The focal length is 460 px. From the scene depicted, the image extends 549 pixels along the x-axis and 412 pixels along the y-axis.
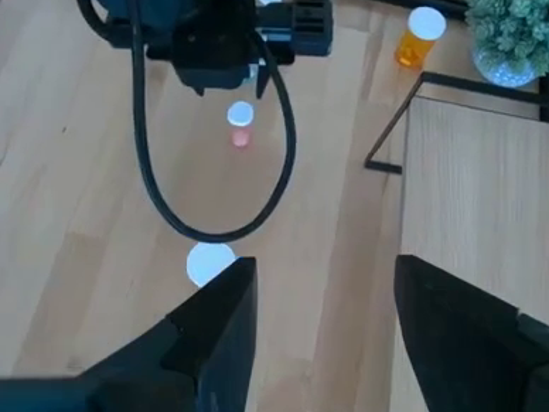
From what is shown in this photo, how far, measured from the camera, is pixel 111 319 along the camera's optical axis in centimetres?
46.3

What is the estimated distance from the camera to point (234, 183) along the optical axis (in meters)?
0.524

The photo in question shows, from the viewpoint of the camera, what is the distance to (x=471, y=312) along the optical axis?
0.251ft

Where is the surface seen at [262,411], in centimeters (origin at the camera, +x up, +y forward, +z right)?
(-19.9, 44.5, -1.2)

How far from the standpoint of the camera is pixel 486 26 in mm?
515

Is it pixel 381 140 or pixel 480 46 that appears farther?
pixel 480 46

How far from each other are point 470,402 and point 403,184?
0.318 m

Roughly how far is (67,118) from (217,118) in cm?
17.2

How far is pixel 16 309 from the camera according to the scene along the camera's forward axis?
459mm

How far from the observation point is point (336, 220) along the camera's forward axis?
1.701 ft

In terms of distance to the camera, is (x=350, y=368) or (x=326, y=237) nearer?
(x=350, y=368)

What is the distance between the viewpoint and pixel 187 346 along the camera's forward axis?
0.215 feet

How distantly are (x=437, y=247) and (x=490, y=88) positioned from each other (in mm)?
140

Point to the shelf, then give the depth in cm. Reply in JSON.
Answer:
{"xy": [515, 220], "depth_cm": 37.2}

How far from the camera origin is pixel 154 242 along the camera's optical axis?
0.493 m

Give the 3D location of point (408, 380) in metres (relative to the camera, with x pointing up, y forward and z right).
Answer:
(-0.124, 0.325, 0.095)

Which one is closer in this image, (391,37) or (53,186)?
(53,186)

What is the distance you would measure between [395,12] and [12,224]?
550 mm

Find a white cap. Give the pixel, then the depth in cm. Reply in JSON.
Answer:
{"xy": [242, 119], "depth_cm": 48.3}
